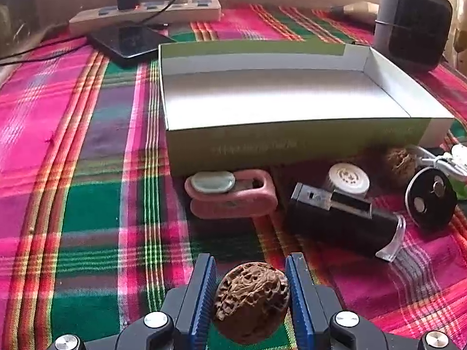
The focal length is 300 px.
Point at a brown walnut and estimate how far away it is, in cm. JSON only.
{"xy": [252, 301], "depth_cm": 9.7}
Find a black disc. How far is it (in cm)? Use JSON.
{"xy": [430, 197], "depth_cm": 17.4}
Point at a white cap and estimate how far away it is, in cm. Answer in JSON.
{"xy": [347, 177], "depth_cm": 17.6}
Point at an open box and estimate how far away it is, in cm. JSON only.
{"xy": [274, 148], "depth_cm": 19.3}
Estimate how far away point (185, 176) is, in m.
0.189
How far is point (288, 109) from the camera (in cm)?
25.4
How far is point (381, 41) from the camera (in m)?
0.366
